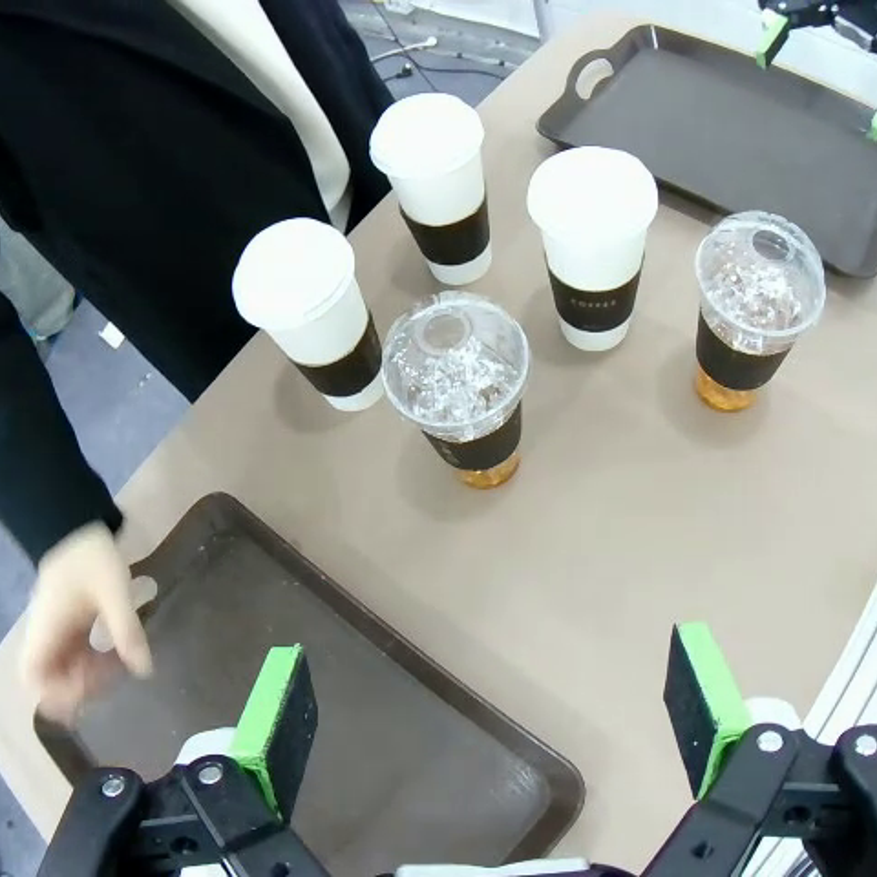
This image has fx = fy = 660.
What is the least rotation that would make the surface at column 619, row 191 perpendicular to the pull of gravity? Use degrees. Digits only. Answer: 3
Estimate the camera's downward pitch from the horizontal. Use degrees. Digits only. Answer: 63
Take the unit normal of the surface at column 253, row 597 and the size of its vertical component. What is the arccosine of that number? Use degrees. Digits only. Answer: 1
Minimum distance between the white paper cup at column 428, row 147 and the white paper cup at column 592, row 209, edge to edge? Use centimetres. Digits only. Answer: 6.2
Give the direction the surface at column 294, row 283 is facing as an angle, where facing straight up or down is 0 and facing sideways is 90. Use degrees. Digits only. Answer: 7
